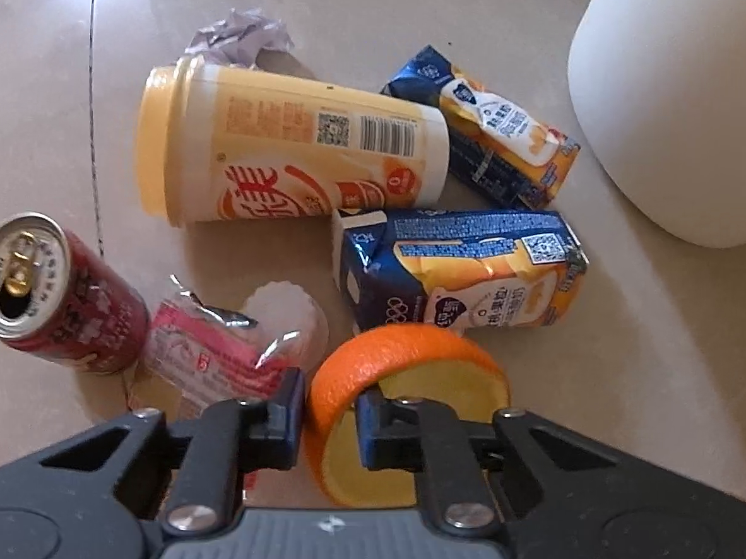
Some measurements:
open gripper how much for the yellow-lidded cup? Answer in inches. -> 2.5 in
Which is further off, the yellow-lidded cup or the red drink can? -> the yellow-lidded cup
